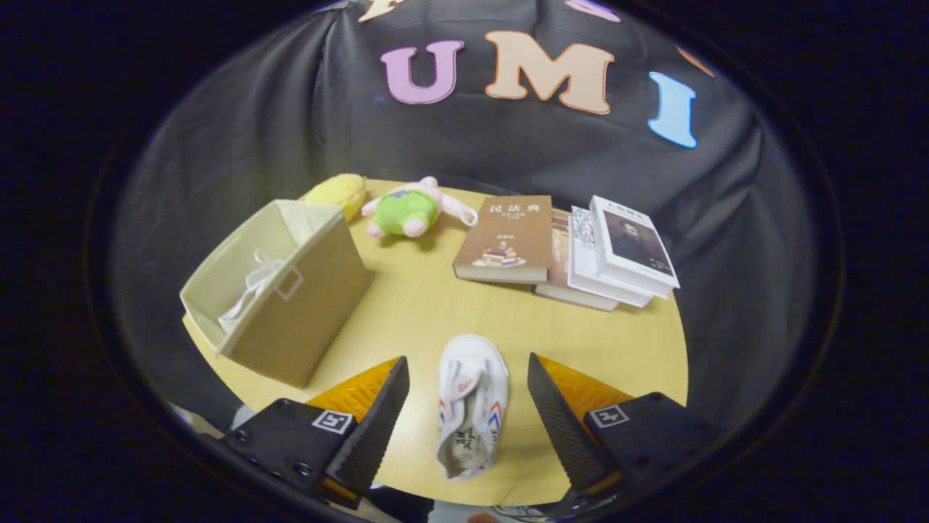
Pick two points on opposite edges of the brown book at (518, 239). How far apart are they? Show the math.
Actual size: about 16.2 cm
Endpoints: (465, 239), (551, 239)
Size in the image = 551 - 465 = 86 px
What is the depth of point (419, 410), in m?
0.264
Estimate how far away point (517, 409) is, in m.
0.268
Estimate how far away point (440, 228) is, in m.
0.539
